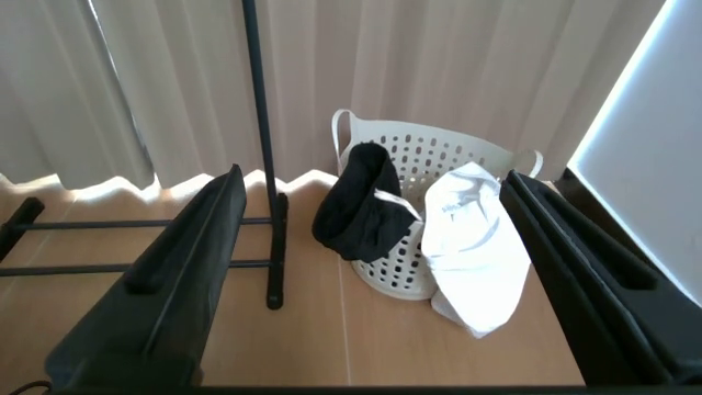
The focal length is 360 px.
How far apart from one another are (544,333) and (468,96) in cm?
68.8

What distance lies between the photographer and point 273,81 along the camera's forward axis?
97.0 centimetres

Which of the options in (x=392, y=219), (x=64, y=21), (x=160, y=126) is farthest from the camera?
(x=160, y=126)

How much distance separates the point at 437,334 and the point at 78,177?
117.0 cm

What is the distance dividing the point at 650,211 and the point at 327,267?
0.907 meters

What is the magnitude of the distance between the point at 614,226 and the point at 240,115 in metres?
1.195

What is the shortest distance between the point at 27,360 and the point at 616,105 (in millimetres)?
1673

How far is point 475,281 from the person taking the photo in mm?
673

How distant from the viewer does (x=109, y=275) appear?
3.051 feet

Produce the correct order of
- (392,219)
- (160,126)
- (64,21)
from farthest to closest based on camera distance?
(160,126) → (64,21) → (392,219)

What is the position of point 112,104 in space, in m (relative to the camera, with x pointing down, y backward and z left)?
(-0.252, -0.956, 0.642)

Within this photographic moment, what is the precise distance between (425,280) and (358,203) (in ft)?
0.946

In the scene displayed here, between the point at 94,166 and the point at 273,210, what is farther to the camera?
the point at 94,166

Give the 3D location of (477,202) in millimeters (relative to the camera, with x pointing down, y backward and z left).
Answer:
(9, -673, -242)

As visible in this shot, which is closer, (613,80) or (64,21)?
(64,21)

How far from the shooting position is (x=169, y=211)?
112.9 cm

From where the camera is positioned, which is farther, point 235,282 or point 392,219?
point 235,282

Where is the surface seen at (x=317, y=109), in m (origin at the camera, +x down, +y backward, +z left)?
(-0.270, -1.088, 0.097)

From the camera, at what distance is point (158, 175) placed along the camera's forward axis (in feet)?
3.651

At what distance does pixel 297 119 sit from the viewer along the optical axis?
3.526 ft

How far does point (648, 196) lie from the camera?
0.980 meters

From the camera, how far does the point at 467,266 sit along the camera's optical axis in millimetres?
662

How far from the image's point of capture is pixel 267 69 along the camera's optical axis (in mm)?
960
